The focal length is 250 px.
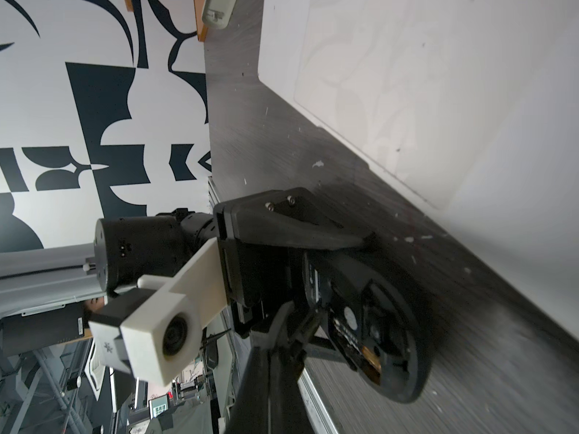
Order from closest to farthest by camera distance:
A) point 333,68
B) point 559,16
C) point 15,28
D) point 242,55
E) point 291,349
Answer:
point 559,16, point 291,349, point 333,68, point 242,55, point 15,28

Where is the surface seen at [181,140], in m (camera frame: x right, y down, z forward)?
(-0.295, -0.195, 0.650)

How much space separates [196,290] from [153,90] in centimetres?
61.0

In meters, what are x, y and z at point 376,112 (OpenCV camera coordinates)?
(0.042, -0.048, 0.123)

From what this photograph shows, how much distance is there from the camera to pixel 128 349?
0.364 feet

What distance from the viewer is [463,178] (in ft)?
0.300

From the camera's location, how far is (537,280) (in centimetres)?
7.7

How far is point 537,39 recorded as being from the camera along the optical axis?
0.071 m

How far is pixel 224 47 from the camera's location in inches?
15.16

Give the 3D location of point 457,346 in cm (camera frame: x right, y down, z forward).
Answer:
(6.8, 4.9, 10.5)

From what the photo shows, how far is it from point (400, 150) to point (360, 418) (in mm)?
165

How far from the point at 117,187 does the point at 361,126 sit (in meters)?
0.699

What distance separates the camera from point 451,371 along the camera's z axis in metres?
0.108

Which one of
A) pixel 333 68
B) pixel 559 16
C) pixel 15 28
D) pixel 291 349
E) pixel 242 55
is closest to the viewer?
pixel 559 16

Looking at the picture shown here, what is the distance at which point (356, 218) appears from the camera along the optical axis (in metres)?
0.151

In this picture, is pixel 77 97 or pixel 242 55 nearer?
pixel 242 55

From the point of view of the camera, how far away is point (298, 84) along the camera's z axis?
0.186 metres

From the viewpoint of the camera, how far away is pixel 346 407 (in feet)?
0.603

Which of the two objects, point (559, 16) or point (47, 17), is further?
point (47, 17)

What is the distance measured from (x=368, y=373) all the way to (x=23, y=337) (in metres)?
1.100

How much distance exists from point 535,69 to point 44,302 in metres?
0.417

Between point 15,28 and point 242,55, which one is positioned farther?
point 15,28

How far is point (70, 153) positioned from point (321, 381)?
0.704 meters
